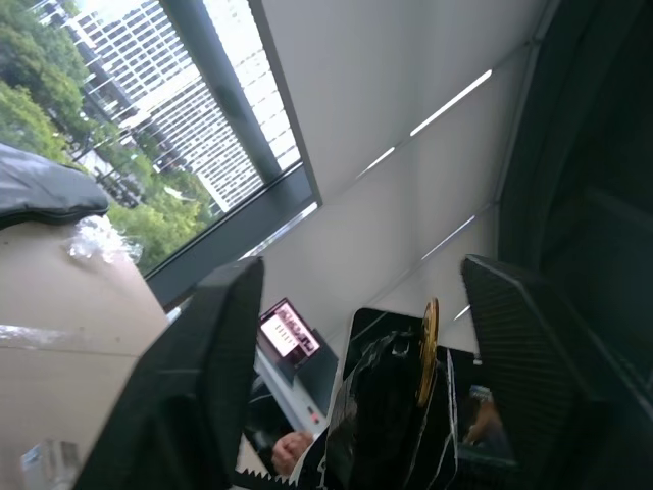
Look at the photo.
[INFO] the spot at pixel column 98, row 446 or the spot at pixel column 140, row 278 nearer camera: the spot at pixel column 98, row 446
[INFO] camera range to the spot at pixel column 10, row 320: 0.41 meters
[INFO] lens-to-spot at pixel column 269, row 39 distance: 1.02 meters
